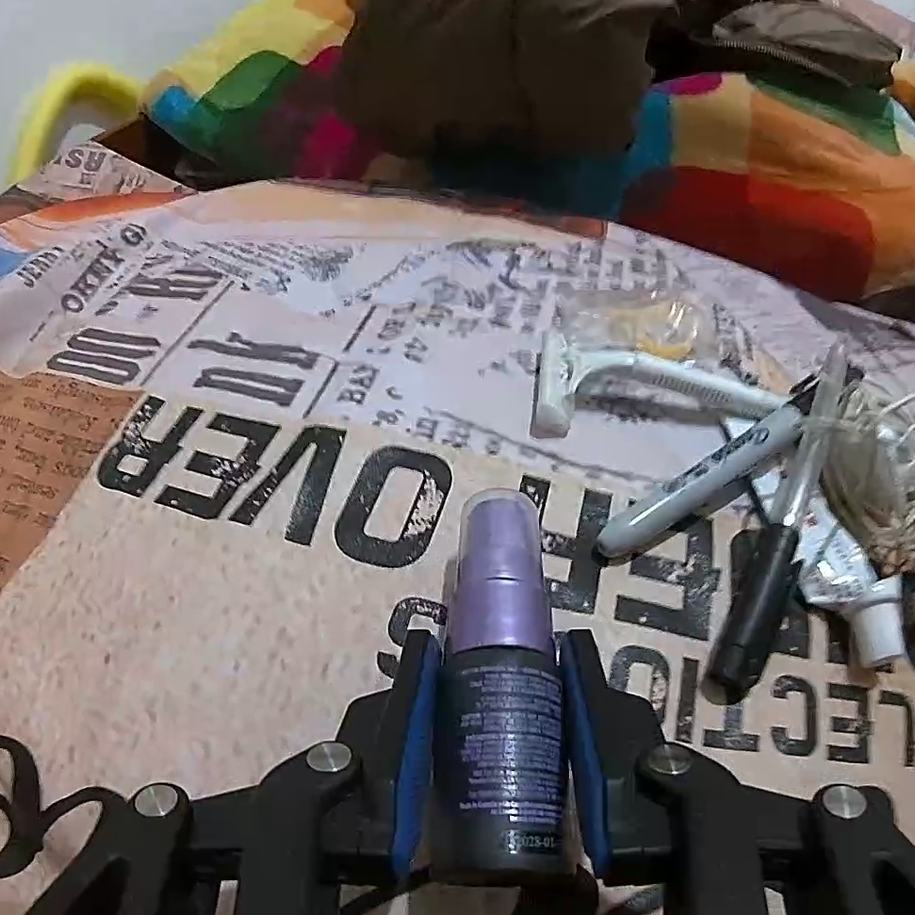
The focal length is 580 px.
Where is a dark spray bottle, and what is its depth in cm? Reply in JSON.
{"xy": [498, 727], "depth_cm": 9.5}
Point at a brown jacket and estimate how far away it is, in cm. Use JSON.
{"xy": [513, 22], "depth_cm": 21.5}
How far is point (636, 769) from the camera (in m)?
0.08
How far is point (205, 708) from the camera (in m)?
0.12
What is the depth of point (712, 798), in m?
0.07
